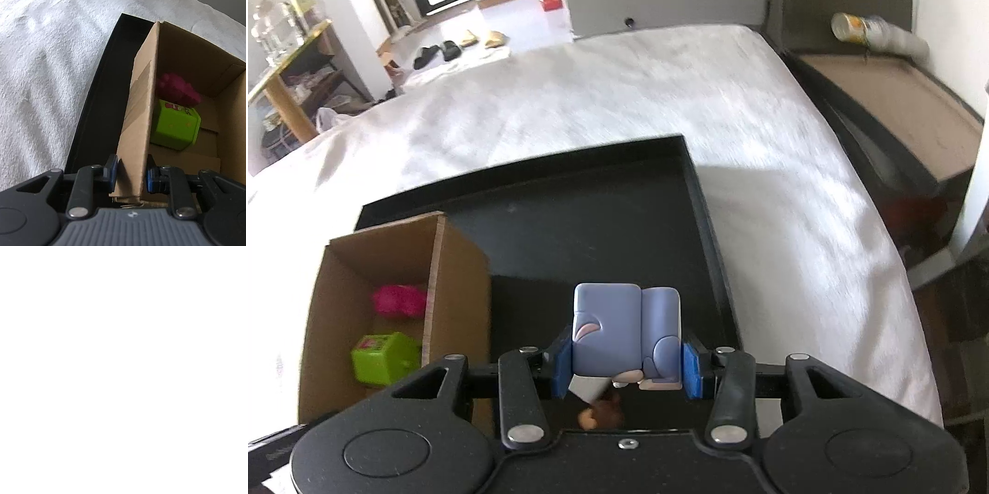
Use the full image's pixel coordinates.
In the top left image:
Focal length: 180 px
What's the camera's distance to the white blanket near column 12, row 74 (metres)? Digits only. 0.224
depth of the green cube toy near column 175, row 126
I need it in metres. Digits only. 0.187
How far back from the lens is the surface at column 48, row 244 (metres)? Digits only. 0.042
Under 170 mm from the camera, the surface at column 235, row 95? no
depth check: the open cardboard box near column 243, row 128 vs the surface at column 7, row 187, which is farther open cardboard box near column 243, row 128
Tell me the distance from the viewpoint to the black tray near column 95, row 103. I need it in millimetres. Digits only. 228
